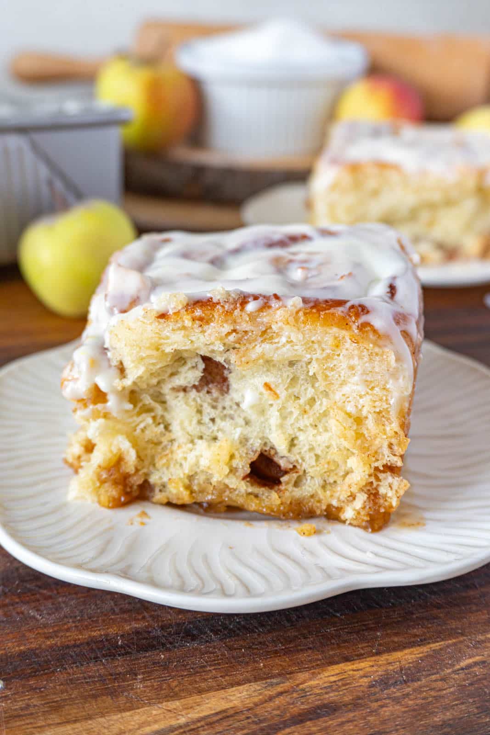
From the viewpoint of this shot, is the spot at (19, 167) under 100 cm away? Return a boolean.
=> True
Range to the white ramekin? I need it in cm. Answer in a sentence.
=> The white ramekin lies at roughly 67.5 cm from the camera.
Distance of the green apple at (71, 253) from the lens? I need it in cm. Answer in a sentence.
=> The range from the camera to the green apple at (71, 253) is 53.4 cm.
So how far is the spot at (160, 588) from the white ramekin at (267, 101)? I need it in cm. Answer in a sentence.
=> The distance from the spot at (160, 588) to the white ramekin at (267, 101) is 37.5 cm.
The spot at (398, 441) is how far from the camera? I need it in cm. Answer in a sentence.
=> The distance between the lens and the spot at (398, 441) is 40.8 cm.
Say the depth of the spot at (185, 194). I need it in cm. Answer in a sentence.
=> The distance from the camera to the spot at (185, 194) is 66.9 cm.
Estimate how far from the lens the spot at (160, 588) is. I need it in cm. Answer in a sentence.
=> From the viewpoint of this photo, the spot at (160, 588) is 37.9 cm away.
